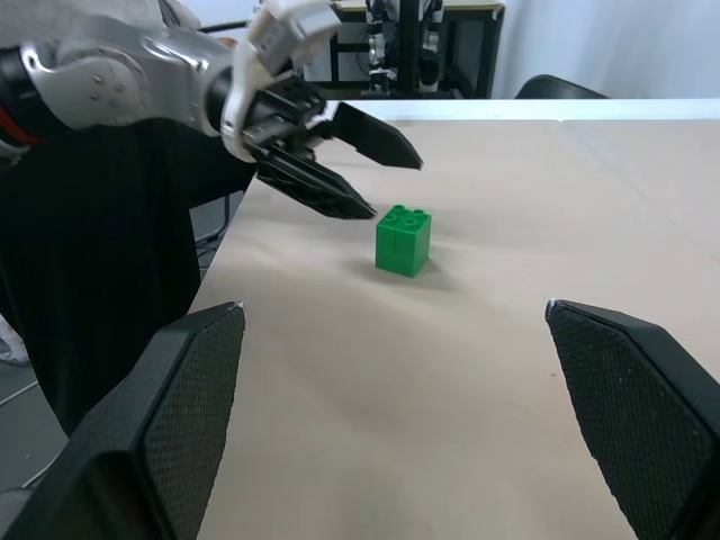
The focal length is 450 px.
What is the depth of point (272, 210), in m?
0.395
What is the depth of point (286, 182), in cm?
27.0
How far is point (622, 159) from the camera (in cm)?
49.0
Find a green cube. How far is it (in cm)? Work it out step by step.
Location: (403, 240)
Edges: (400, 275), (404, 207)
Apparent span = sqrt((404 - 400)^2 + (275 - 207)^2) = 68 px
Real span ≈ 4.7 cm
Depth = focal length * real span / apparent span = 450 * 4.7 / 68 = 31.1 cm
